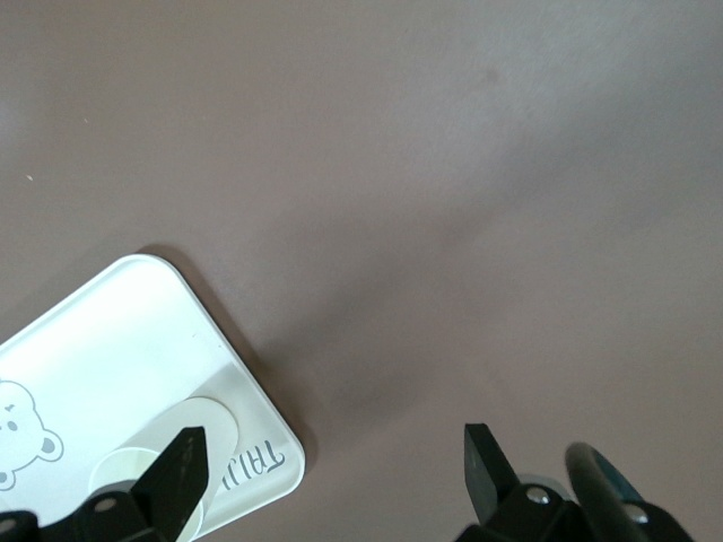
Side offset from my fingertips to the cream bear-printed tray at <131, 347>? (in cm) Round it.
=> Close to 17 cm left.
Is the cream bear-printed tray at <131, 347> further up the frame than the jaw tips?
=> Yes.
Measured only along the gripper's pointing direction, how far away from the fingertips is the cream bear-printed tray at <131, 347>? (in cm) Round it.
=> Approximately 18 cm.
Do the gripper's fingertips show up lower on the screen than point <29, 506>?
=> No.
